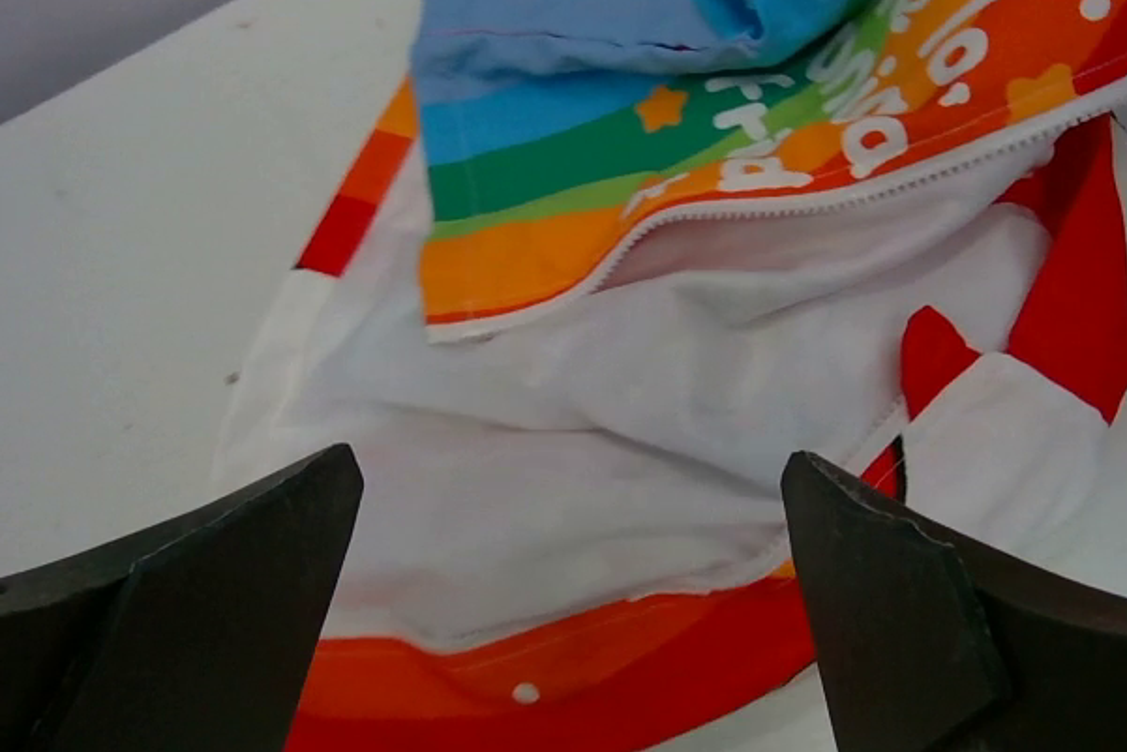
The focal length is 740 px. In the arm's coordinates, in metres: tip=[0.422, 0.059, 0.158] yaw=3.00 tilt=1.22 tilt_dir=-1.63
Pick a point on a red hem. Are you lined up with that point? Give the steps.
Red hem: pixel (563, 696)
Spot straight below the gripper: (640, 530)
Gap right in the image ≈ -0.031 m
Gap up in the image ≈ -0.053 m
Image right, in the arm's axes = (cos(yaw), sin(yaw)) = (cos(3.00), sin(3.00)) = (-0.990, 0.141)
Image up, in the arm's axes = (-sin(yaw), cos(yaw)) = (-0.141, -0.990)
Move = gap right × image right + gap up × image up = -0.031 × (-0.990, 0.141) + (-0.053) × (-0.141, -0.990) = (0.038, 0.048) m
Target = tip + move = (0.422, 0.059) + (0.038, 0.048) = (0.460, 0.107) m
Length of the move = √(0.038² + 0.048²) = 0.061 m
Lined up (within 0.02 m)? 0.061 ≥ 0.02, so no
